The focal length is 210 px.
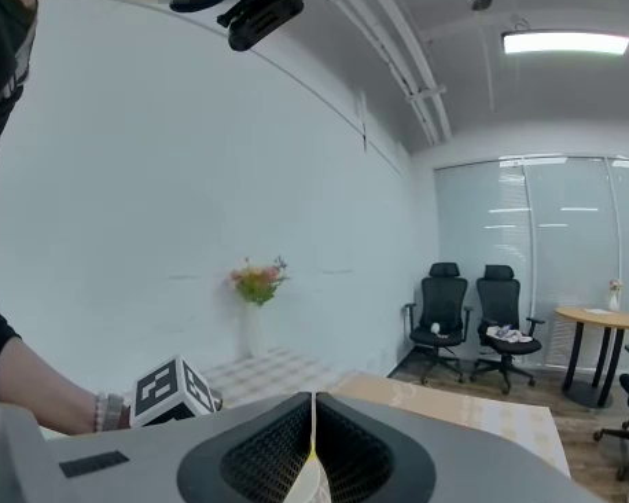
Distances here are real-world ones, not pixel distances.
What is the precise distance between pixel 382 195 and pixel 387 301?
2.888 ft

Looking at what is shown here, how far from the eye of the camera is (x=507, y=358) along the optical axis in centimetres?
130.4

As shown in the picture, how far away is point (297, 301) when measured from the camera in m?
0.911

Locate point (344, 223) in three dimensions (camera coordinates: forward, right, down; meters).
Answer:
(1.231, 0.173, -0.169)

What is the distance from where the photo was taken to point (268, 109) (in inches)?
34.52

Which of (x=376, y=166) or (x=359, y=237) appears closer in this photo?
(x=359, y=237)

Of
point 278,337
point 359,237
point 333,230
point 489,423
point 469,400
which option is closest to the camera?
point 489,423

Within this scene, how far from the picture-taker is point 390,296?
169.0cm

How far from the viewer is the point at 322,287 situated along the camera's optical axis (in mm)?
1042

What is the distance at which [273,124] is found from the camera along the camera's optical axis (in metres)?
0.894

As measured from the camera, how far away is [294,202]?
3.133 feet

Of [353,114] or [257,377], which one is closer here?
[257,377]

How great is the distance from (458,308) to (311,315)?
66.89 inches

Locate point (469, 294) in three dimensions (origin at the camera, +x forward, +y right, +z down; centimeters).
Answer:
(189.2, 167.8, 41.3)

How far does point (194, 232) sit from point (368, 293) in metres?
1.147

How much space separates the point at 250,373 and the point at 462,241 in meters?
2.392

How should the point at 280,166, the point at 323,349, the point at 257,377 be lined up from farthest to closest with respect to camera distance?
the point at 323,349 → the point at 280,166 → the point at 257,377

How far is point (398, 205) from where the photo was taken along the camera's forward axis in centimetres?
194.7

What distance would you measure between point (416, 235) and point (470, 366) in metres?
1.575

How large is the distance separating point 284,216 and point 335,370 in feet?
2.129

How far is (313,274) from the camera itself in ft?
3.305

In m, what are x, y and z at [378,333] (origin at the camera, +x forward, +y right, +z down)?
(1.489, 0.504, 0.631)
